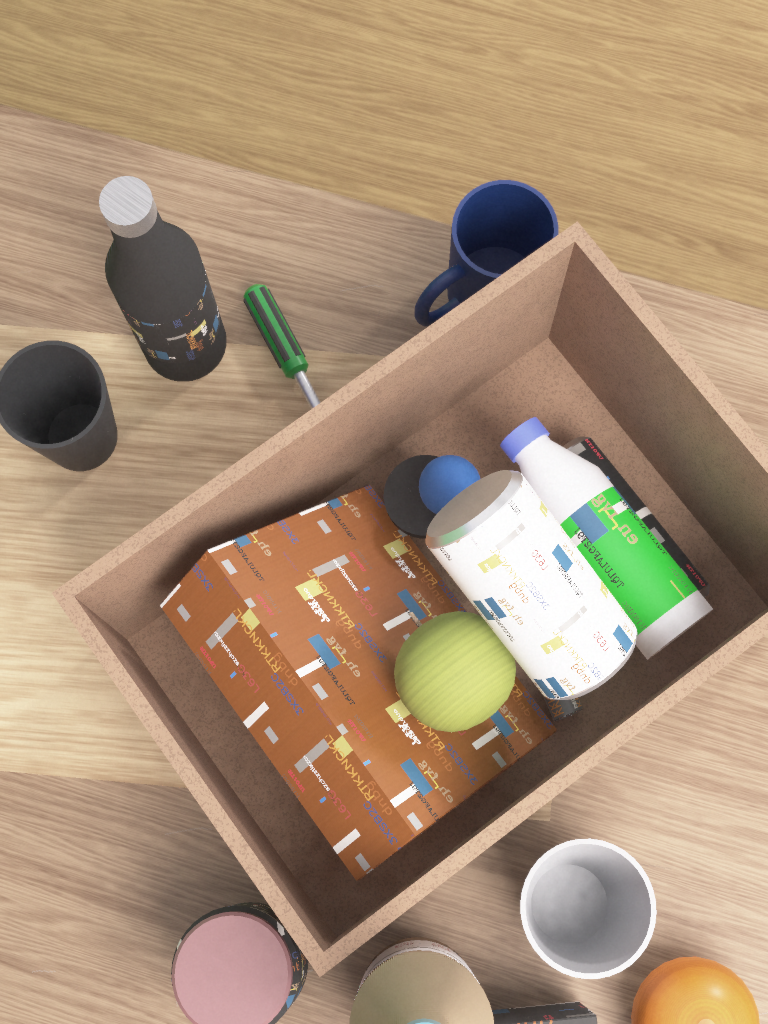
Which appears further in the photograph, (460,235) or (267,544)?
(460,235)

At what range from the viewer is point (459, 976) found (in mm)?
769

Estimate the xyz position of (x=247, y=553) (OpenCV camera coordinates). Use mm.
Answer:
(-81, 25, 878)

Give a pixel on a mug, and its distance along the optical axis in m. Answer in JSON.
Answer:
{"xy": [489, 241], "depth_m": 1.058}

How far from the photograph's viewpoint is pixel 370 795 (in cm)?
83.4

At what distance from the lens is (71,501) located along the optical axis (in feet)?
3.38

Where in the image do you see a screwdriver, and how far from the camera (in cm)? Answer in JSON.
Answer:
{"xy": [279, 338], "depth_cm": 103.7}

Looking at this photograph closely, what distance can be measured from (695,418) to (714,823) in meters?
0.27

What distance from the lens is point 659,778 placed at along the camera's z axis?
984mm

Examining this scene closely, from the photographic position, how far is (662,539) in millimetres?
968

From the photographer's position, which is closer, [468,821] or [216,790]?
[216,790]

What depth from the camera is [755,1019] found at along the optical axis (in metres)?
0.90

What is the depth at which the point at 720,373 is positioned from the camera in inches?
41.27

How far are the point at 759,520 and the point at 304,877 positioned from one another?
0.37 m

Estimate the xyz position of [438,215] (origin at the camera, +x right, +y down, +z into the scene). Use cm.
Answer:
(7.7, -41.9, 209.4)

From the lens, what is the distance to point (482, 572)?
80.4 centimetres

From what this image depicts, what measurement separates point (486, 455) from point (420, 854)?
275 millimetres

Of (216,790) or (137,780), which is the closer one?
(216,790)

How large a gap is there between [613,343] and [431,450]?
158 mm
